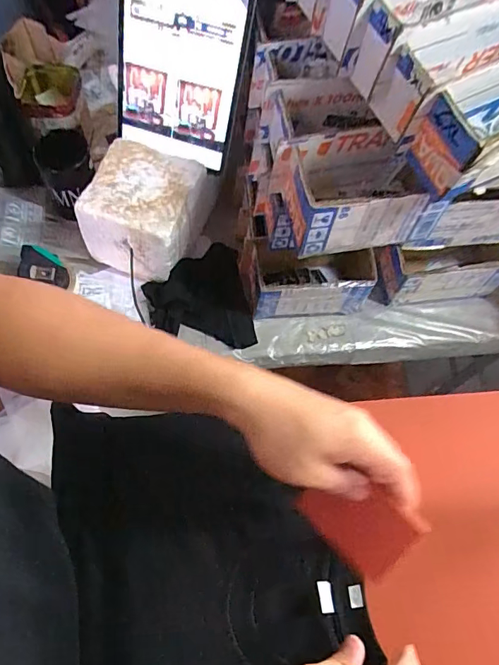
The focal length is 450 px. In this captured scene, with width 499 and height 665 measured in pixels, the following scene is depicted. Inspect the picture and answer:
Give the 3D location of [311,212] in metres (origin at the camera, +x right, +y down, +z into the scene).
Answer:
(0.056, -0.109, 0.496)

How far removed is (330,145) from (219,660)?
0.534m

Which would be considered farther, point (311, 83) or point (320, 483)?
point (311, 83)

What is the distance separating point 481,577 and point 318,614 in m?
0.175

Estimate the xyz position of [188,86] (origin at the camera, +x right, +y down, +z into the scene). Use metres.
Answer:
(-0.086, -0.301, 0.654)

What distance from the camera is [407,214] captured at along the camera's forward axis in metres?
0.534

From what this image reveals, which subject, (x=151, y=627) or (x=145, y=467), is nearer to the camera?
(x=151, y=627)

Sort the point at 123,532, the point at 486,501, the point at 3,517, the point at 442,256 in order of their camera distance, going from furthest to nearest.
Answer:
the point at 442,256, the point at 486,501, the point at 123,532, the point at 3,517

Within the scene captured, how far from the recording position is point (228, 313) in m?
0.728

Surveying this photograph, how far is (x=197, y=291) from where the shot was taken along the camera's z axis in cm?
71.0

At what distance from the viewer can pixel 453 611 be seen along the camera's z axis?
422 millimetres

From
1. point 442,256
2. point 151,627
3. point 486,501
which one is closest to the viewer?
point 151,627

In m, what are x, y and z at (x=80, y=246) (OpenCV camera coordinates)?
(-0.268, -0.124, 0.718)

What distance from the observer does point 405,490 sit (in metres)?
0.319

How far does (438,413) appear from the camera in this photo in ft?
1.612

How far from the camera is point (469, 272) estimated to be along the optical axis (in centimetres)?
68.7

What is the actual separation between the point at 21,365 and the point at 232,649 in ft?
1.027

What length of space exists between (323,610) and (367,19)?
551 mm

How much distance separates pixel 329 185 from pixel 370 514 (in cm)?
39.6

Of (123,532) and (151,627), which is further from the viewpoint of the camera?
(123,532)

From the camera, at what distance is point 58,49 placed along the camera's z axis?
3.037 ft

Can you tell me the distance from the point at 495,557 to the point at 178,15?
0.694 metres

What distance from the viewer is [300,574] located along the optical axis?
0.398 metres
